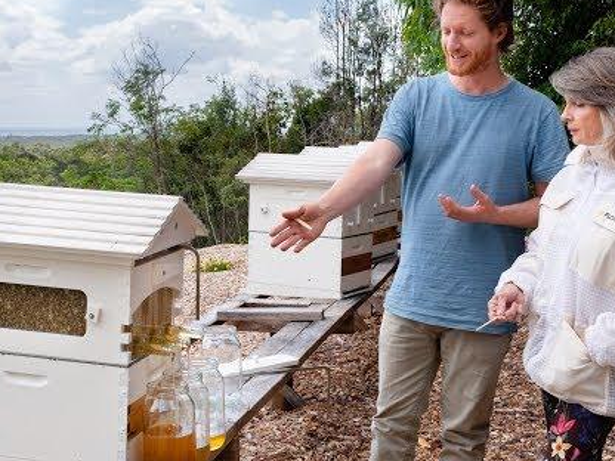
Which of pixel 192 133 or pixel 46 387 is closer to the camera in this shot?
pixel 46 387

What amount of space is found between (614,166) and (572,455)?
69 cm

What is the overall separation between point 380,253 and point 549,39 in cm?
515

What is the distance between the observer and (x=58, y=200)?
8.66 feet

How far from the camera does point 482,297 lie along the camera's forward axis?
2892mm

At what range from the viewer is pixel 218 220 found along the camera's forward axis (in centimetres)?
1730

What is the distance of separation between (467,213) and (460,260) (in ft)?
0.63

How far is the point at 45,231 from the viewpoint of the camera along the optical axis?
8.20 feet

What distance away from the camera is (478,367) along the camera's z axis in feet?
9.57

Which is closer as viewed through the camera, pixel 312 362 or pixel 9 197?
pixel 9 197

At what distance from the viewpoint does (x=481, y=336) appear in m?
2.91

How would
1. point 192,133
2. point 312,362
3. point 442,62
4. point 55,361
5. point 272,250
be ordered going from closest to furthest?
1. point 55,361
2. point 272,250
3. point 312,362
4. point 442,62
5. point 192,133

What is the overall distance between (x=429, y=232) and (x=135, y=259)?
2.96 feet

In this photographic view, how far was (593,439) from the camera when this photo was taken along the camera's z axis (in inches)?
97.6

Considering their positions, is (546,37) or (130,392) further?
(546,37)

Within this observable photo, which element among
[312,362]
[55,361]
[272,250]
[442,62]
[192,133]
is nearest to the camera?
[55,361]

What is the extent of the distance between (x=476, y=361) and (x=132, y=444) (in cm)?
98

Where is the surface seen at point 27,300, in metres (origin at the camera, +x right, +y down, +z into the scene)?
(-0.68, 0.17, 2.55)

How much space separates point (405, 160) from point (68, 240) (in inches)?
41.0

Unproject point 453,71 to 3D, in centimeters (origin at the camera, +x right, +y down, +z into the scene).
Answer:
(41, -44, 292)

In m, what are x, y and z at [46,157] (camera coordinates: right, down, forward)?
(-5.12, -1.44, 20.58)

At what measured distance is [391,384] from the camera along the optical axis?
118 inches

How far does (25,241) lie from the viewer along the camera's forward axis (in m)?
2.46
